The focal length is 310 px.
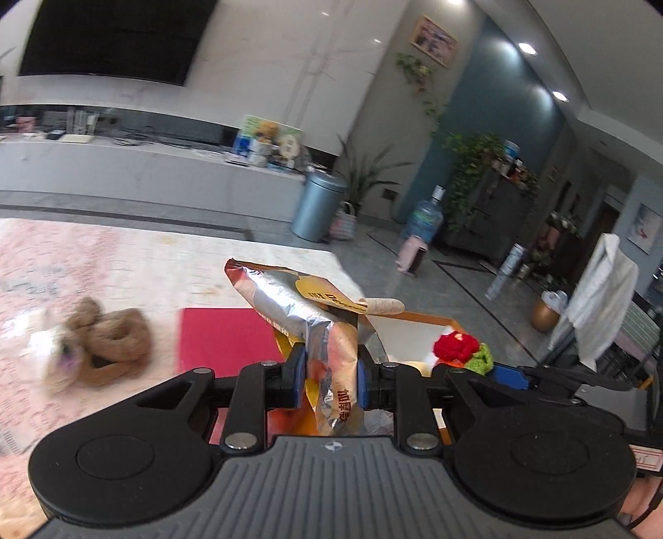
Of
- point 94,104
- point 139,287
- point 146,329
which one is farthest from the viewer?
point 94,104

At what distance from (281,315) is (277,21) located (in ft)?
6.61

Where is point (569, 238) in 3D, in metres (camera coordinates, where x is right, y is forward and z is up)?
(4.061, 4.157, 0.688)

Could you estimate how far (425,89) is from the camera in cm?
204.6

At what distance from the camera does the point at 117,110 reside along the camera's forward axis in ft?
4.23

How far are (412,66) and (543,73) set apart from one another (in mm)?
1869

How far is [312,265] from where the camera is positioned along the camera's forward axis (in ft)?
2.41

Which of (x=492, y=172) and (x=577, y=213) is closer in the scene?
(x=492, y=172)

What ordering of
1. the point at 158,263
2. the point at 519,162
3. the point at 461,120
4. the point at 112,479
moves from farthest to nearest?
the point at 519,162, the point at 461,120, the point at 158,263, the point at 112,479

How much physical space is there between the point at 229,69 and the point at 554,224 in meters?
4.90

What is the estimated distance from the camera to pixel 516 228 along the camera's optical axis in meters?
3.14

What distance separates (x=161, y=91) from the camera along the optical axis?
1.35 metres

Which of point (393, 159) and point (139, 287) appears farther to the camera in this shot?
point (393, 159)

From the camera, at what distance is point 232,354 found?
0.869 feet

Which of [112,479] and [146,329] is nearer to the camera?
[112,479]

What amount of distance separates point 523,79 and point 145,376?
367.1 cm

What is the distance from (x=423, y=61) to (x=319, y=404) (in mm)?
2565

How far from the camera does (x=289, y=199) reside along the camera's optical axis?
1892mm

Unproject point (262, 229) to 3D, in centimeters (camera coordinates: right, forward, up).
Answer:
(-42.5, 179.8, 29.5)

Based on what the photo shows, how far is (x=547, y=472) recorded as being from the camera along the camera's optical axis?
0.04 meters

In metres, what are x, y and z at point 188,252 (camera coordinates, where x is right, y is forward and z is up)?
(-0.290, 0.572, 0.053)

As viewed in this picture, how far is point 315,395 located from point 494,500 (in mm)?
101

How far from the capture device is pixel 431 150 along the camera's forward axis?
2.39 meters
